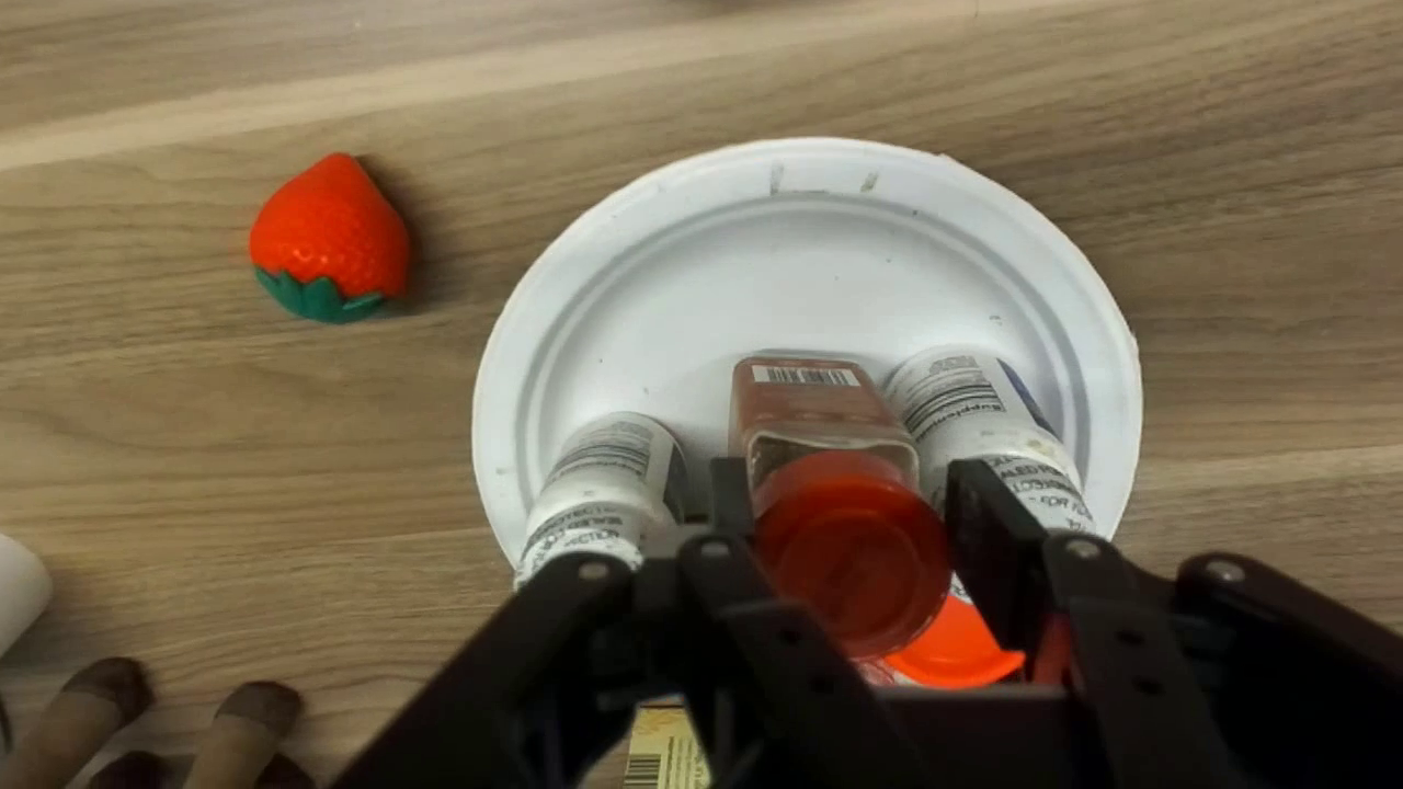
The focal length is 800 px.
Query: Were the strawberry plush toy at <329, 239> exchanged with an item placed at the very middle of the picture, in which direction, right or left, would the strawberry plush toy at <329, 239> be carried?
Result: right
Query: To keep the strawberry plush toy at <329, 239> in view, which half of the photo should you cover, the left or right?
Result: right
